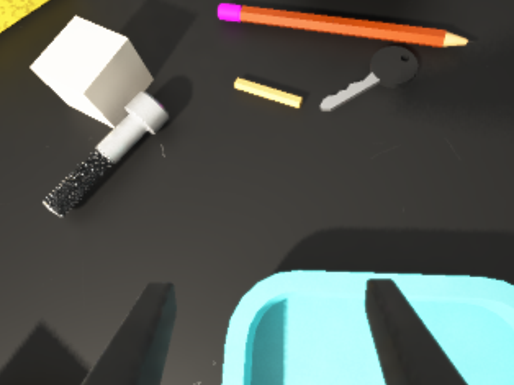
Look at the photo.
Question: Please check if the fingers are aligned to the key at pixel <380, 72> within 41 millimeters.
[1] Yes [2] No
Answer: [2] No

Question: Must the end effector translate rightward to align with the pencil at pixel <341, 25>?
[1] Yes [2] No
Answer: [1] Yes

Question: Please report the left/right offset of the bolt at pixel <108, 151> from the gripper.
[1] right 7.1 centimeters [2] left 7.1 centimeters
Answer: [2] left 7.1 centimeters

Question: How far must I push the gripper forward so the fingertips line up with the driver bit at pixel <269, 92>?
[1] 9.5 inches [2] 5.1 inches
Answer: [2] 5.1 inches

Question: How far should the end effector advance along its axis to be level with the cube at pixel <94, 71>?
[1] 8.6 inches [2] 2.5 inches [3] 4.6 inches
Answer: [3] 4.6 inches

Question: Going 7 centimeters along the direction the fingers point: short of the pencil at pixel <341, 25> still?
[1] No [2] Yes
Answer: [2] Yes

